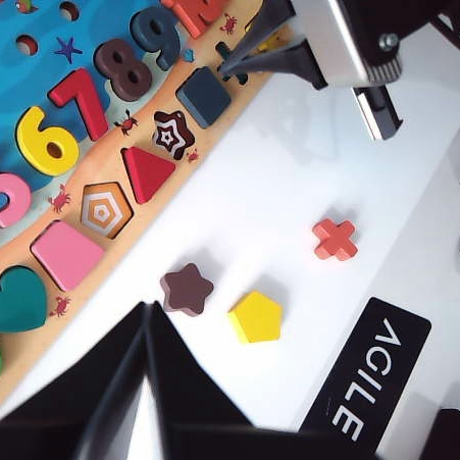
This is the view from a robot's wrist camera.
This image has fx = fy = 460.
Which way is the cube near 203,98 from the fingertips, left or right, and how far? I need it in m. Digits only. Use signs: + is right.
0.018

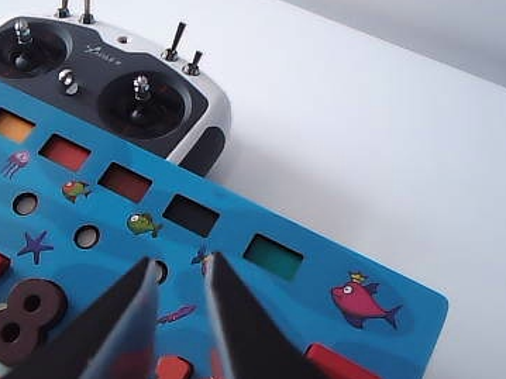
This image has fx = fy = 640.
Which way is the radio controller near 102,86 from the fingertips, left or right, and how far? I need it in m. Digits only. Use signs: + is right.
-0.060

